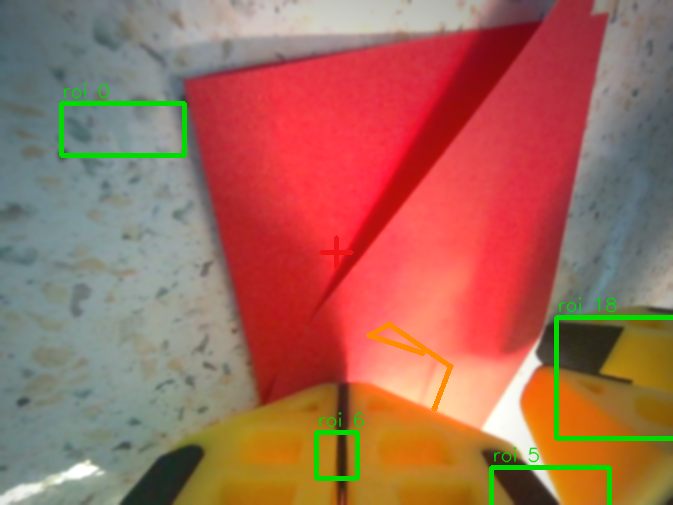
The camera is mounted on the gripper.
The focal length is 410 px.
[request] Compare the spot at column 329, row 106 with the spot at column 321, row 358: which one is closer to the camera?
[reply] spot at column 329, row 106
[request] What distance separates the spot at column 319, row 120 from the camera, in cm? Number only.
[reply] 6.3
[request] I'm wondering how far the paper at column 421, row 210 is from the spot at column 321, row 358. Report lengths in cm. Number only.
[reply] 3.6
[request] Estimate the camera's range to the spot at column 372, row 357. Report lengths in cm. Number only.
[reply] 9.3
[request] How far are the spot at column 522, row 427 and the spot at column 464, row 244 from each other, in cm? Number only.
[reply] 11.2
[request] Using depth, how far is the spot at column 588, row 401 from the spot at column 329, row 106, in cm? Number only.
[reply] 9.0
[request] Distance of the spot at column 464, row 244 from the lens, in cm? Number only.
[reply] 9.4
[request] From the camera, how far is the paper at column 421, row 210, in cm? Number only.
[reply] 8.3
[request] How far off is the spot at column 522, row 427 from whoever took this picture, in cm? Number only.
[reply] 16.5
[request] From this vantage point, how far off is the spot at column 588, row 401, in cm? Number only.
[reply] 9.6
